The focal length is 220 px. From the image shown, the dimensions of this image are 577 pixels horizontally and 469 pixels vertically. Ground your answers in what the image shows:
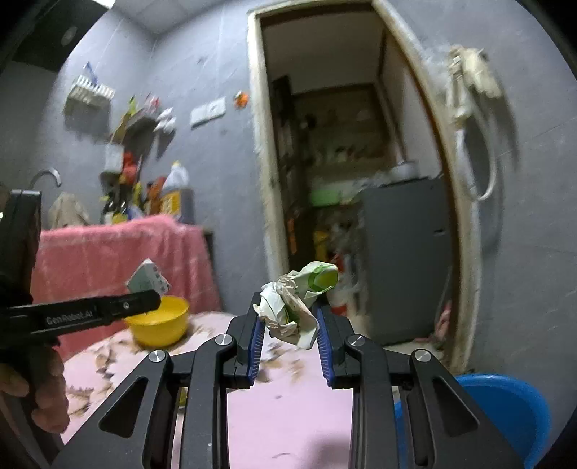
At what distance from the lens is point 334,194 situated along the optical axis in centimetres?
180.7

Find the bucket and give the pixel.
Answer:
[505, 407]

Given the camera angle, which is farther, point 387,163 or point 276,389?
point 387,163

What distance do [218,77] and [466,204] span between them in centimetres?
113.0

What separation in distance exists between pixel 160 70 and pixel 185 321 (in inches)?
54.89

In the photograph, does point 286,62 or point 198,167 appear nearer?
point 198,167

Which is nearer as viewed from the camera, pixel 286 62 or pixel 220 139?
pixel 220 139

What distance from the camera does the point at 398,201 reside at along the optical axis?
0.967m

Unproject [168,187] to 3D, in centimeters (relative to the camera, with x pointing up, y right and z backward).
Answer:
(18.3, -40.7, -68.0)

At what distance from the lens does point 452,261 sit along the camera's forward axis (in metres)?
0.699

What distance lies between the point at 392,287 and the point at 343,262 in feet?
2.014

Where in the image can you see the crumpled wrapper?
[294, 305]

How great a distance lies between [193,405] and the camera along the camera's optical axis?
0.153 ft

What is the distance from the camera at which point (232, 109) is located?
30.04 inches

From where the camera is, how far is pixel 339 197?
1.819 metres

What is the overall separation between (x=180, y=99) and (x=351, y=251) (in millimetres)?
1488

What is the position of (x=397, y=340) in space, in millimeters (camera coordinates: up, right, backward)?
(-545, 607, -1010)

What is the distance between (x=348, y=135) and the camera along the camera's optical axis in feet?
6.054

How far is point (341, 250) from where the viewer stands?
1.649 m
